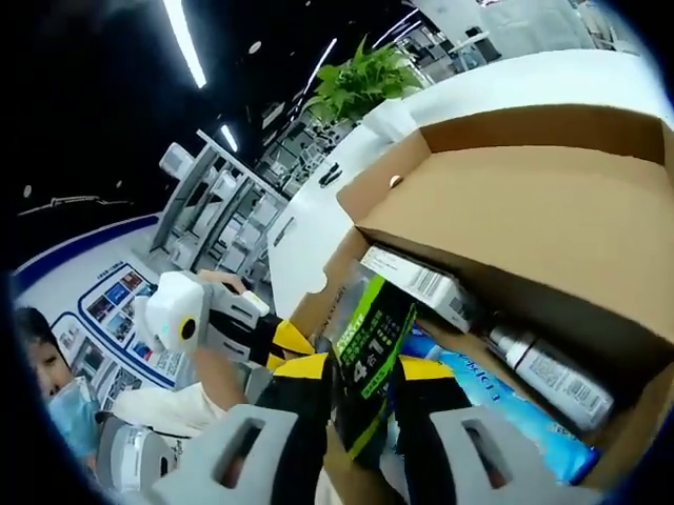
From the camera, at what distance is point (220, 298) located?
0.616 ft

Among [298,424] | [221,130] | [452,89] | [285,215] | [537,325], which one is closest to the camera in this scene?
[298,424]

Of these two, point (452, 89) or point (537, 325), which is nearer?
point (537, 325)

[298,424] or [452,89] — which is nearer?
[298,424]

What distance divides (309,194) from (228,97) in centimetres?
307.4

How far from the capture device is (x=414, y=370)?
0.087 meters

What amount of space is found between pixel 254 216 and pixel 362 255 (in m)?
2.291

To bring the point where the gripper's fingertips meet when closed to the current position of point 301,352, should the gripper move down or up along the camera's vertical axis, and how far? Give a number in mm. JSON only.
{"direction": "down", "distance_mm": 45}

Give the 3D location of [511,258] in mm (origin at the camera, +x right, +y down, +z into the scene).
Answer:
(77, 1, 90)

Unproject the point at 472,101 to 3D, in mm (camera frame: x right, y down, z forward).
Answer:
(311, -413, 421)

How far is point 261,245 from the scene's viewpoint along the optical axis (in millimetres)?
2254

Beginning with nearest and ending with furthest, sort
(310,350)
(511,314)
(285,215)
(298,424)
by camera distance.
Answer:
(298,424) < (511,314) < (310,350) < (285,215)

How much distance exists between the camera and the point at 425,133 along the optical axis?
0.244 m

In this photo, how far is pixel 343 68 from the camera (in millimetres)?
469

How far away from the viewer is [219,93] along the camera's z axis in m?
2.107

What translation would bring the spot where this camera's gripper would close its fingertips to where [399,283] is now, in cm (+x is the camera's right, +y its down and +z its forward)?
(2.5, -3.3, 4.9)

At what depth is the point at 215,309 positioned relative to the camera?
187 millimetres

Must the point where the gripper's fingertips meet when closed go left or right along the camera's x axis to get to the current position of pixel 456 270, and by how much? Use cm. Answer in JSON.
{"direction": "right", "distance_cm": 5.6}

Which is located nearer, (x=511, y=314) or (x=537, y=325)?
(x=537, y=325)

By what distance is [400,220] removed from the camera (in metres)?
0.185

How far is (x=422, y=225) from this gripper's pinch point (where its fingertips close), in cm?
9.3

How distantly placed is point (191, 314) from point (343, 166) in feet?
3.019

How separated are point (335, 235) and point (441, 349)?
0.429 meters

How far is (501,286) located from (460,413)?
2.96 inches

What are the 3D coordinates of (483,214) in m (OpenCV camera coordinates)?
(0.085, -0.028, 0.127)

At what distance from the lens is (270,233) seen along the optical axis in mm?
1478

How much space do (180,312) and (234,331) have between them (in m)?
0.065
